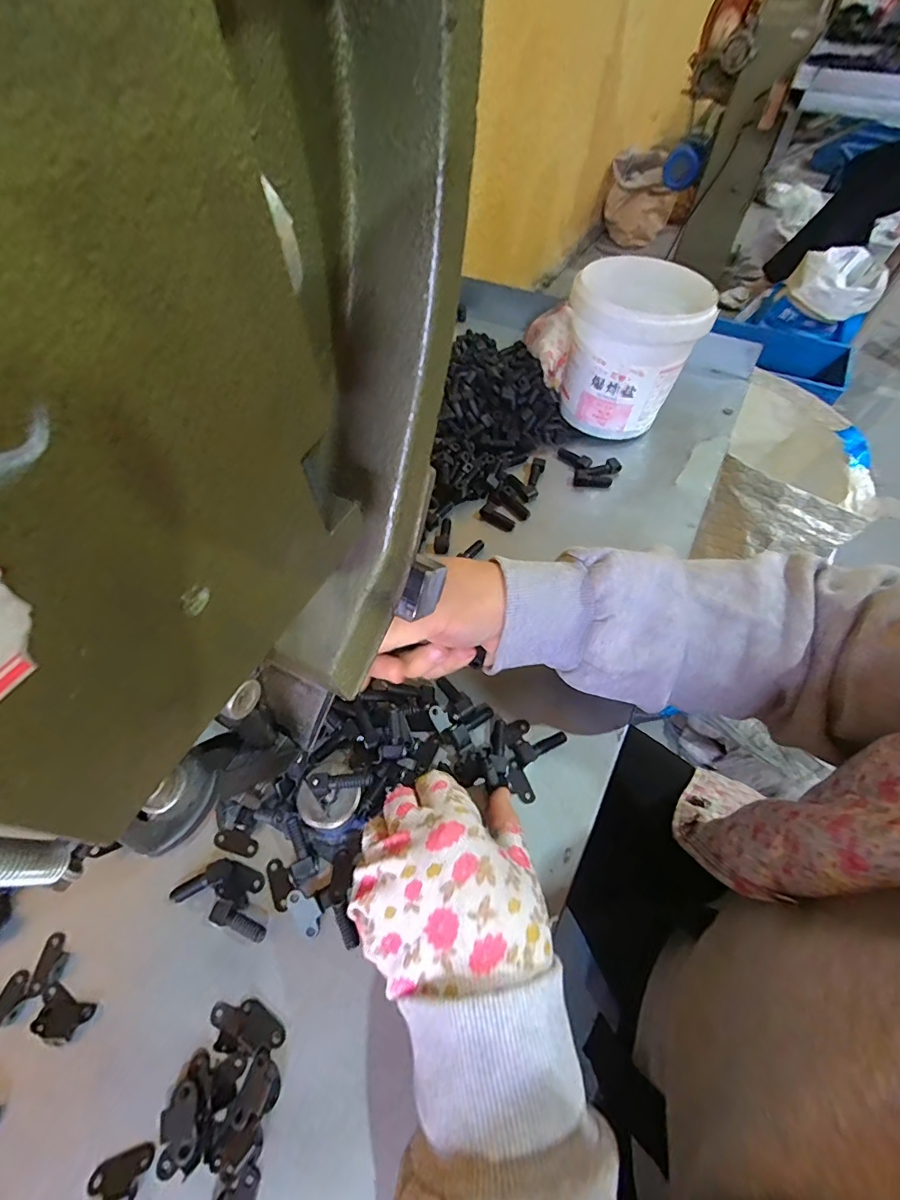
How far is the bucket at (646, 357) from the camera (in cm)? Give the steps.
Endpoints: (629, 255), (629, 440)
True span ~ 18.3 cm
Apparent span = 440 - 255 = 185 px
Focal length ~ 480 px
Distance from the camera = focal length * true span / apparent span = 480 * 18.3 / 185 = 47.5 cm
